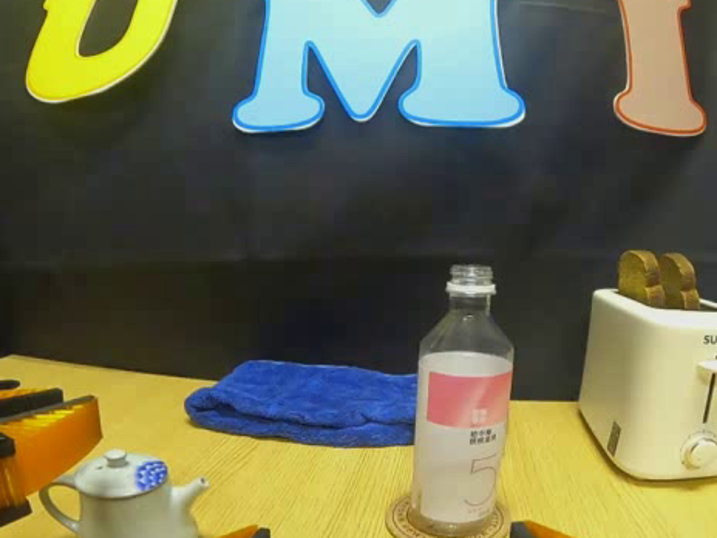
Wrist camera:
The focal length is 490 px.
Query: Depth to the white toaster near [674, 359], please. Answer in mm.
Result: approximately 323 millimetres
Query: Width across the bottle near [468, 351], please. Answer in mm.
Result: approximately 52 millimetres
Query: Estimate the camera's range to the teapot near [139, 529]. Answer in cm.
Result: approximately 22.4 centimetres
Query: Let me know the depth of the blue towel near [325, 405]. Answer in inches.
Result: approximately 18.3 inches
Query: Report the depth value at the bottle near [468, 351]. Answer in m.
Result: approximately 0.267 metres
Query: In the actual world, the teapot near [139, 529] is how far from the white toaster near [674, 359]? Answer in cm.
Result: approximately 37.8 centimetres
